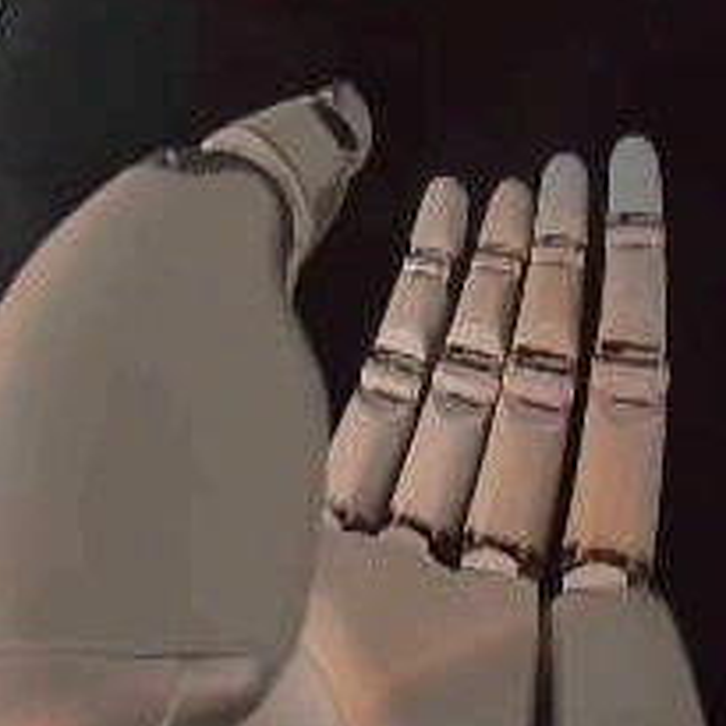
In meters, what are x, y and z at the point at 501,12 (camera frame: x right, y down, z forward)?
(0.191, -0.351, 0.541)

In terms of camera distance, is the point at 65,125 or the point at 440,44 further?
the point at 65,125

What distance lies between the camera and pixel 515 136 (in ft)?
1.76

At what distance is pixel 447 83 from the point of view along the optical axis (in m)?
0.56

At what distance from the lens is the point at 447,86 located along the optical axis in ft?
1.85

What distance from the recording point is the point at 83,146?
0.77m

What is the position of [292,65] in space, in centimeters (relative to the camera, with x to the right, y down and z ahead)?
(-9.7, -34.6, 63.4)

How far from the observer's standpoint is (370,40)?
1.957 ft

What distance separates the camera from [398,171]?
1.905 ft

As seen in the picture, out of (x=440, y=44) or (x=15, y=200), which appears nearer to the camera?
(x=440, y=44)

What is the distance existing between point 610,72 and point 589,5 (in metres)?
0.08

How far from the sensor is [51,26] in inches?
33.12

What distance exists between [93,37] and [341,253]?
69.4 centimetres

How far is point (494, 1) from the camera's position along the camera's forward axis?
0.54 meters

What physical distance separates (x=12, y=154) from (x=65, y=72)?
217 mm

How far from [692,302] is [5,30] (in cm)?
154.5

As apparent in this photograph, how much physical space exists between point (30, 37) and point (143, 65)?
0.48 m

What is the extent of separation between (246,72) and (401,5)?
0.25 m

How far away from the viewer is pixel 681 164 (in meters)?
0.47

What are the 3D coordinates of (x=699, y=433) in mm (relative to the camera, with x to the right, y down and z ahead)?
(366, 76, 462)
